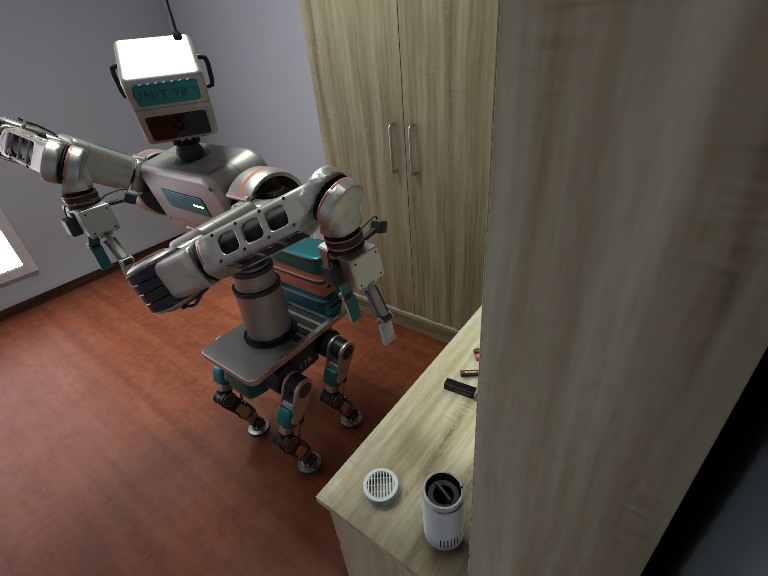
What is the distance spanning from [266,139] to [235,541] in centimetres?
264.4

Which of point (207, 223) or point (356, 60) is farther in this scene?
point (356, 60)

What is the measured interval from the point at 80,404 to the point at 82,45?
7.855 ft

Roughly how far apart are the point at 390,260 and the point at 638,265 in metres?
1.918

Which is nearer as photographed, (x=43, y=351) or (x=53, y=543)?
(x=53, y=543)

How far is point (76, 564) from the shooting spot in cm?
140.1

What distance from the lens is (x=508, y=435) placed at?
1.121ft

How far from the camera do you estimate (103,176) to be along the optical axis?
113.9 cm

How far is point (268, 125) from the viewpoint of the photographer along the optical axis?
9.826ft

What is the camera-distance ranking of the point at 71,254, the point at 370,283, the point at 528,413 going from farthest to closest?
the point at 71,254
the point at 370,283
the point at 528,413

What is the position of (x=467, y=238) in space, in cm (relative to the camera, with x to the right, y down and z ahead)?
(36.5, -21.6, 176.9)

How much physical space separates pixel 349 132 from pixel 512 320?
5.836 feet

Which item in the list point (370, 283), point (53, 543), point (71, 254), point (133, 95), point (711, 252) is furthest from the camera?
point (71, 254)

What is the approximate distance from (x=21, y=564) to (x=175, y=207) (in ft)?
4.567

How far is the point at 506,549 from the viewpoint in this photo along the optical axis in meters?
0.432

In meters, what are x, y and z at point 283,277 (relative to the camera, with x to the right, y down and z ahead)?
(-0.390, -0.041, 1.570)

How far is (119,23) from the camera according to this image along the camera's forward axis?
9.437 feet

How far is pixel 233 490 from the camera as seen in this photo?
1.582 metres

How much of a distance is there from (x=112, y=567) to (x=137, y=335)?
1435 mm

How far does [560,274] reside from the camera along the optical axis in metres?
0.243

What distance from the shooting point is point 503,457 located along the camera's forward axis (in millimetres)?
360

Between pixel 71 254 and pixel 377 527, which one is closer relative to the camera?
pixel 377 527

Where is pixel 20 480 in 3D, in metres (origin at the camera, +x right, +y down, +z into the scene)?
(-1.530, 0.810, 1.705)
